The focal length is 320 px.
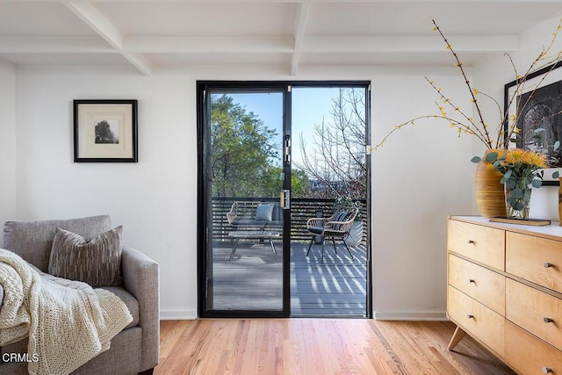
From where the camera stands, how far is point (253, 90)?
9.60 ft

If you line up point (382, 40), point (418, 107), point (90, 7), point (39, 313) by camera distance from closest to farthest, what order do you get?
1. point (39, 313)
2. point (90, 7)
3. point (382, 40)
4. point (418, 107)

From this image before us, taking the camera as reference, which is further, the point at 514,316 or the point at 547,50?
the point at 547,50

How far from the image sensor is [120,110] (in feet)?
9.39

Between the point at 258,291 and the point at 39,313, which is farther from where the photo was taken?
the point at 258,291

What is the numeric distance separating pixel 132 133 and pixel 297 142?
2519mm

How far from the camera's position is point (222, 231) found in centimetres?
294

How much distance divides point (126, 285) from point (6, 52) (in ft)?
6.41

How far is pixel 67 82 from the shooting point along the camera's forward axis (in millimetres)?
2879

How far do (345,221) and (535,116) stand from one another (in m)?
2.93

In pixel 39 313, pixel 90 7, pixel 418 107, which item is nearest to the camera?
pixel 39 313

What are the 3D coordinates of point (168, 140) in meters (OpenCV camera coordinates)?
(-1.01, -0.42, 2.89)

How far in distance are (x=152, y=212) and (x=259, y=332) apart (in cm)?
139

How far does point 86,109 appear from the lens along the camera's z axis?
2861mm

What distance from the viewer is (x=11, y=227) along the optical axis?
7.20 ft

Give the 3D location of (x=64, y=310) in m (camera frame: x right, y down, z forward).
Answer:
(-1.13, 0.64, 1.68)

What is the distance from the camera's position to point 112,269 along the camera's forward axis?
2.14m

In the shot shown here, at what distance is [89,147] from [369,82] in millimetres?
2574

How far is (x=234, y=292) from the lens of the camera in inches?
115

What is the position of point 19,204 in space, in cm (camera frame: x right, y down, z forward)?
(-233, 15, 287)

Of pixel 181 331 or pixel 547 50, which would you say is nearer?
pixel 547 50

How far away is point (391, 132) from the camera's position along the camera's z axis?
2.87 metres

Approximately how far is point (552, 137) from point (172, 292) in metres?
3.10
